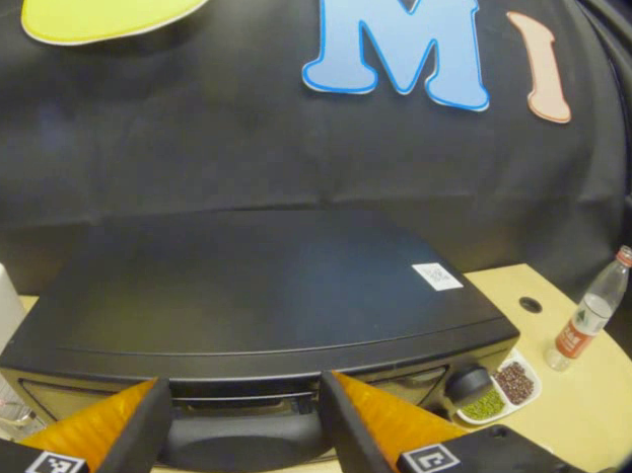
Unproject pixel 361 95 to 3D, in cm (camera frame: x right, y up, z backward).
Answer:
(7.9, 23.3, -43.9)

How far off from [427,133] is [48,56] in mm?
586

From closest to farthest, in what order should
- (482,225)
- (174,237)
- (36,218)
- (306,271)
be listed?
(306,271) → (174,237) → (36,218) → (482,225)

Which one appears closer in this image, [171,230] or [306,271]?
[306,271]

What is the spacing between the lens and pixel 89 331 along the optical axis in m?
0.146

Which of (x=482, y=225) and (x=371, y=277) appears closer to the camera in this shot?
(x=371, y=277)

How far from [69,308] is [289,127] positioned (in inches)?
14.75

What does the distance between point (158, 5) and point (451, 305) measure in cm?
49.3

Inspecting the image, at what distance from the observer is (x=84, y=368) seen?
4.74 inches

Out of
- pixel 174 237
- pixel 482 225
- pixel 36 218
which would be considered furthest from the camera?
pixel 482 225

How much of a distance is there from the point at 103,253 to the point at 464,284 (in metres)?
0.309

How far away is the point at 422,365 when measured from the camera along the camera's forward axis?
0.168 m

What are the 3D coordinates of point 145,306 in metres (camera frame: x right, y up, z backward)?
(-0.105, -0.051, -0.179)

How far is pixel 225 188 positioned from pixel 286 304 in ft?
0.959

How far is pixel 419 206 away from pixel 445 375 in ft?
1.328

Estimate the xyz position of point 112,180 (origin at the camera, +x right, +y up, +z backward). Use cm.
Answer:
(-27.9, 9.2, -38.0)

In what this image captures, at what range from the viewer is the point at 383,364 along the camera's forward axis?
16.1cm

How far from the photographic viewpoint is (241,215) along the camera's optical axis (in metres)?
0.351

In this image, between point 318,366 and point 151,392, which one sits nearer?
point 151,392

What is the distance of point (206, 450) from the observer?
0.114 m

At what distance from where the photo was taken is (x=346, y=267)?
0.258 m

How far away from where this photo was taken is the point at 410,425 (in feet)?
0.314

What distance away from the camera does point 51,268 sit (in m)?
0.408
